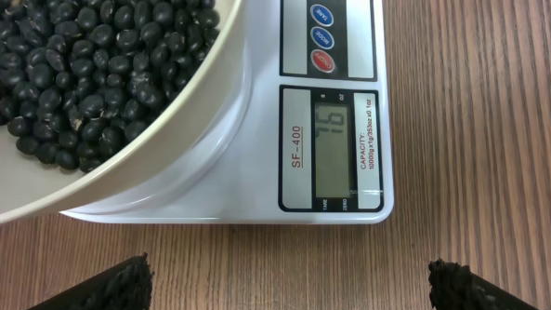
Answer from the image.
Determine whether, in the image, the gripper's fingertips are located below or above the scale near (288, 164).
Below
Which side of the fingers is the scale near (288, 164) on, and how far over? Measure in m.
Left 0.004 metres
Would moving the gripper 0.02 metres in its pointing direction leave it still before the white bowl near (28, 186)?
Yes
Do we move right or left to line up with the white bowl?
Left
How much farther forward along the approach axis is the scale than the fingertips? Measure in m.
Approx. 0.071 metres
